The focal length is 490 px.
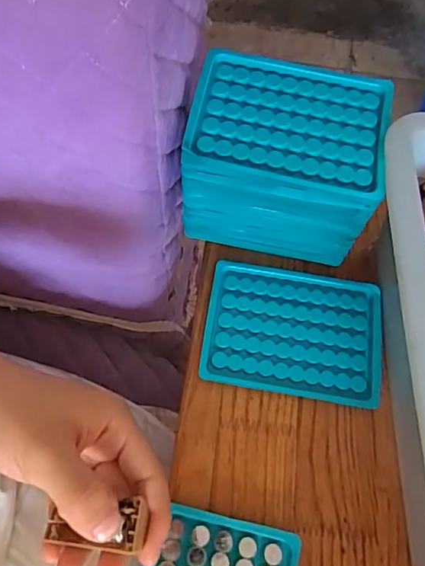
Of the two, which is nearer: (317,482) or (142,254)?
(317,482)

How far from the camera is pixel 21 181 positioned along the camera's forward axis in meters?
0.316

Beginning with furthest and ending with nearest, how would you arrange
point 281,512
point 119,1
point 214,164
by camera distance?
point 281,512
point 214,164
point 119,1

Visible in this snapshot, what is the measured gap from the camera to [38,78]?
0.243 meters

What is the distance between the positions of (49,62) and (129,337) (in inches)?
12.11

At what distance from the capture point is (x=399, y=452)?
353mm

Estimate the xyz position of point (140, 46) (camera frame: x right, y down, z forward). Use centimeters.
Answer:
(-3.6, -11.9, 23.4)

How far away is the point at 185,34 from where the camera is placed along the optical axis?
302mm

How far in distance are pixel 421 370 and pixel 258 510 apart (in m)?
0.155

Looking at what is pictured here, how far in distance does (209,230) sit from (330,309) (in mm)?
113

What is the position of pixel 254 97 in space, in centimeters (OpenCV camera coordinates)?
(2.9, -12.6, 32.0)

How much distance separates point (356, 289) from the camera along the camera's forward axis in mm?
389

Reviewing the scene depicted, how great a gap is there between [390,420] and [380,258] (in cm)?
12.5

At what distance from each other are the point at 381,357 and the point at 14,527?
0.277m

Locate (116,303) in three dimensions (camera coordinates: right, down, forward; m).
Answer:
(-0.089, 0.018, 0.454)

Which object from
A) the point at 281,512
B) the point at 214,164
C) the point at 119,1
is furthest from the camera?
the point at 281,512

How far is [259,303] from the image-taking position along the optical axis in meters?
0.385

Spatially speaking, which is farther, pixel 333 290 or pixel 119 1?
pixel 333 290

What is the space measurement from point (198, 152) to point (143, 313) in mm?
212

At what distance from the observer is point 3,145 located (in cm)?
29.1

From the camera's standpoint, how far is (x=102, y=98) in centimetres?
25.2

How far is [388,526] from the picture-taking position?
1.106 feet

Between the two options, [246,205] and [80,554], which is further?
[246,205]
